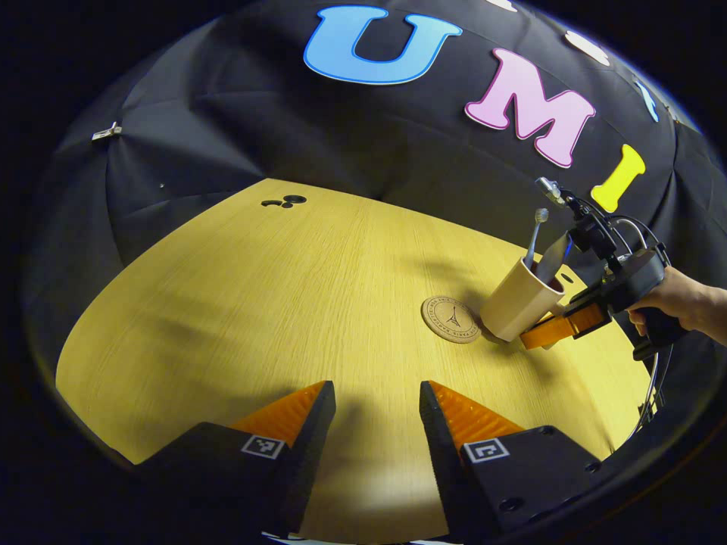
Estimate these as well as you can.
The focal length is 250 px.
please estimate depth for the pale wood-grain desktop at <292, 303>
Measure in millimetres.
I'd say 264 millimetres.
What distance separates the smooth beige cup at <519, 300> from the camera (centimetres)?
Around 25 centimetres.
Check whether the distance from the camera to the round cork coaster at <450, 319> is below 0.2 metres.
no
